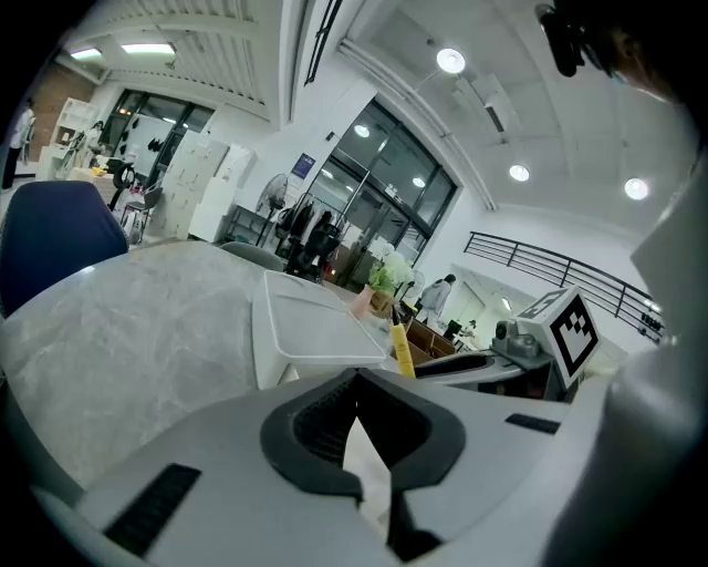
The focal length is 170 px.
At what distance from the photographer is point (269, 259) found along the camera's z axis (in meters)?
0.644

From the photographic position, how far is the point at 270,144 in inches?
92.24

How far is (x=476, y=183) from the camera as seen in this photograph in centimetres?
368.9

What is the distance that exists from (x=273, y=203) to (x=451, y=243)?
4642 millimetres

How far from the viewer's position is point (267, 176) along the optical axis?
256.5 centimetres

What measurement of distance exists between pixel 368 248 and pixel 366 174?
5.751 feet

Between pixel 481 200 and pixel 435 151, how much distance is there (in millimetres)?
2241

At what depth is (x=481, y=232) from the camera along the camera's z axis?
419.9 cm

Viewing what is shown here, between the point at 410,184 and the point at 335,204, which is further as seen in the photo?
the point at 410,184

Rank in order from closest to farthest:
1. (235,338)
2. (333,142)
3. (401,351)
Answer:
(401,351) < (235,338) < (333,142)

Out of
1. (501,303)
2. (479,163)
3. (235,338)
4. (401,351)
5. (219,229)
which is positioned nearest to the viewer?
(401,351)

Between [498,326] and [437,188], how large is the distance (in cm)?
545.1

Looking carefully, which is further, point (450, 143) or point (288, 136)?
point (450, 143)

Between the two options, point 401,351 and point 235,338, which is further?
point 235,338

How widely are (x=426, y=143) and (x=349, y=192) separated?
2.533 metres

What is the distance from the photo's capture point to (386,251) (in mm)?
523

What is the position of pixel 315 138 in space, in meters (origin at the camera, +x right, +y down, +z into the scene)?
(-0.712, -2.830, 2.600)

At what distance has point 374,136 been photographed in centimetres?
314.3

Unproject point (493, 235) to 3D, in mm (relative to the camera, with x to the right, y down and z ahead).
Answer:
(4058, -1414, 3854)

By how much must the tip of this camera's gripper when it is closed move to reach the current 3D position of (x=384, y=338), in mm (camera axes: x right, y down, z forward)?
(109, 145, 484)

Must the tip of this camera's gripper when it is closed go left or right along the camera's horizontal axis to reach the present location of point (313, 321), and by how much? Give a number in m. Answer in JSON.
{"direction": "left", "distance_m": 0.074}

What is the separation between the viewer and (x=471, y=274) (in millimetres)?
4403

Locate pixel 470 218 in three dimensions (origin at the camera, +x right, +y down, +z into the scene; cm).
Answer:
(362.9, -202.4, 431.5)

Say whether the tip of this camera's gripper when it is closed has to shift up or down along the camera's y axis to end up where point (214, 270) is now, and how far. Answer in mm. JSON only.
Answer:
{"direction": "up", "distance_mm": 90}

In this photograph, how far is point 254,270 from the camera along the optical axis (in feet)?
1.703

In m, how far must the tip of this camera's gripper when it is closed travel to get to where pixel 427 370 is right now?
0.102

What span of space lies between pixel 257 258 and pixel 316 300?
1.397 feet
